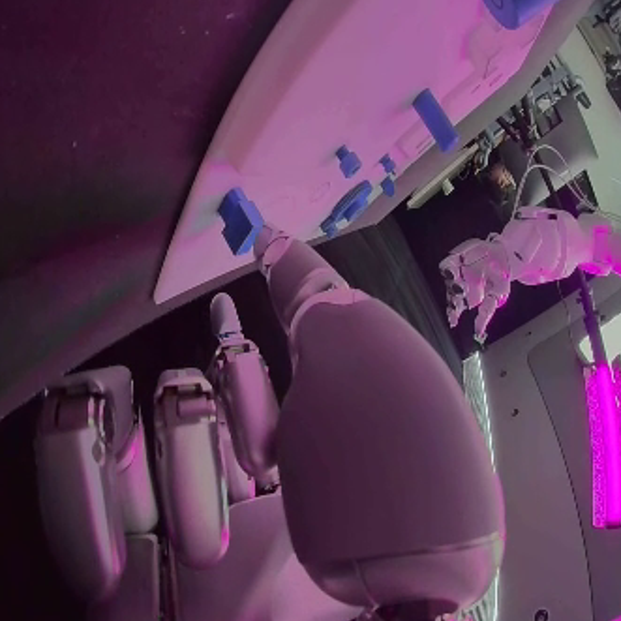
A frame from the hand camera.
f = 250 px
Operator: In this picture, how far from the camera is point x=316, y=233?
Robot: approximately 35.8 cm
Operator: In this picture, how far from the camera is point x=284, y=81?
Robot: approximately 8.0 cm
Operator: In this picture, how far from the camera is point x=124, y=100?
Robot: approximately 5.8 cm
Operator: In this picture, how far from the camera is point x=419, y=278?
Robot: approximately 253.0 cm
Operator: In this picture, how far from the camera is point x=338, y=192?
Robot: approximately 27.0 cm
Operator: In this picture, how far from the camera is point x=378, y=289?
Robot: approximately 133.9 cm
